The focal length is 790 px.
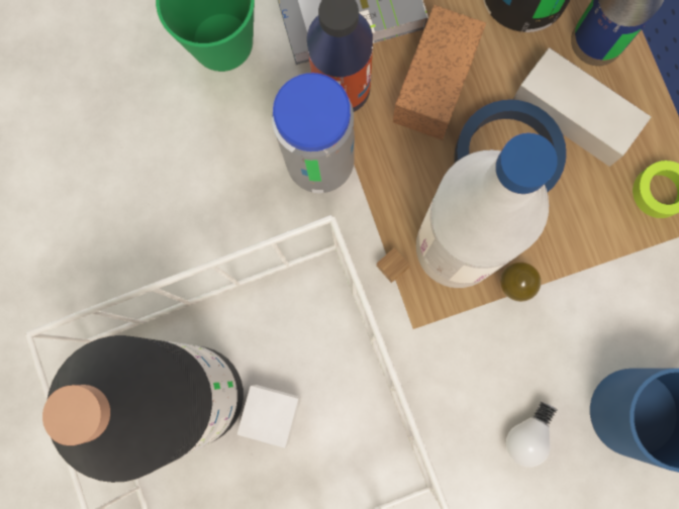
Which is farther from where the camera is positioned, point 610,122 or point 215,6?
point 215,6

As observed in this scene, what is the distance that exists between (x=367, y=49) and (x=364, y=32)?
15 mm

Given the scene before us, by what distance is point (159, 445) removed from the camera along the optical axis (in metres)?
0.461

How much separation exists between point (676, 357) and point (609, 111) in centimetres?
22.5

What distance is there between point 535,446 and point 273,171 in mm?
336

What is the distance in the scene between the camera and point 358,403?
70.5 cm

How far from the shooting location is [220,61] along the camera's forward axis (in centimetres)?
71.4

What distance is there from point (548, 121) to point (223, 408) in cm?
38.0

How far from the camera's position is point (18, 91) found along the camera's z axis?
0.754 meters

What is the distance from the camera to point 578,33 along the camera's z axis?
723 mm

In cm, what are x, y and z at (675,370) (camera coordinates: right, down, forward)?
(25.4, 8.8, 60.1)

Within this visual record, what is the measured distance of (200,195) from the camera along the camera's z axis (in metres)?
0.735

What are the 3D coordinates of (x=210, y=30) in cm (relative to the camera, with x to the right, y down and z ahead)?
(-12.3, -21.3, 75.4)

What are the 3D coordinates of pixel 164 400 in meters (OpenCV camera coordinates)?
(-0.102, 0.085, 0.459)

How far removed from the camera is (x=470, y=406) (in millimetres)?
702

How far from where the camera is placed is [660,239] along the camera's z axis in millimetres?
719

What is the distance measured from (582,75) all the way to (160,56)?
1.285ft

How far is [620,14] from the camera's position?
0.644 metres

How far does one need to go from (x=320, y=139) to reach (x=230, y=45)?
157mm
